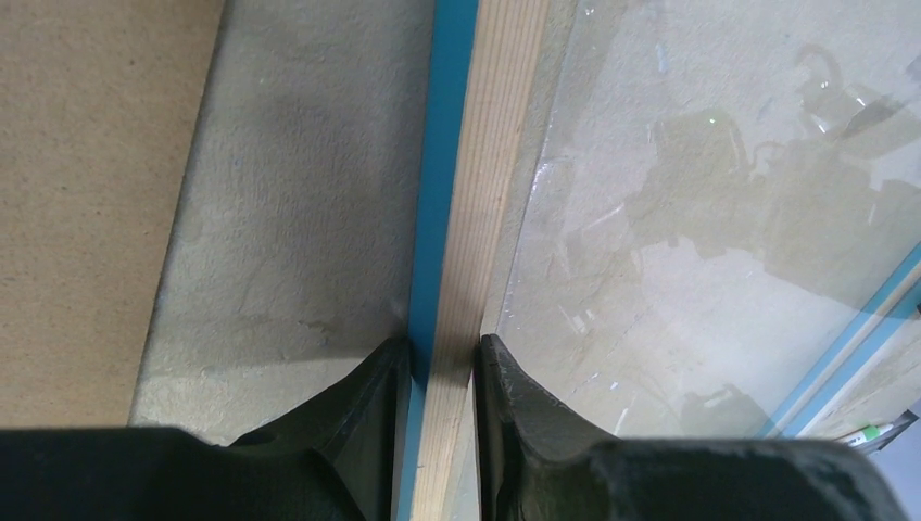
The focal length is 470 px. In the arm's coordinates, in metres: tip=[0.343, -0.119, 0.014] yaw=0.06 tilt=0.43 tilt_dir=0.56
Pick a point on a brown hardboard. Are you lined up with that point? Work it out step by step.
Brown hardboard: pixel (103, 59)
Spot straight below the gripper: (443, 343)
Offset right in the picture ≈ -0.059 m
Offset up in the picture ≈ 0.090 m
Picture right, in the arm's axes = (cos(yaw), sin(yaw)) = (cos(0.06), sin(0.06)) = (0.998, 0.060)
Picture up, in the arm's axes = (-sin(yaw), cos(yaw)) = (-0.060, 0.998)
Move = offset right · picture right + offset up · picture up = -0.059 · (0.998, 0.060) + 0.090 · (-0.060, 0.998) = (-0.064, 0.086) m
Goal = tip + move = (0.343, -0.119) + (-0.064, 0.086) = (0.279, -0.033) m
Length of the move = √((-0.064)² + 0.086²) = 0.107 m
Lined up (within 0.02 m)? 0.107 ≥ 0.02, so no
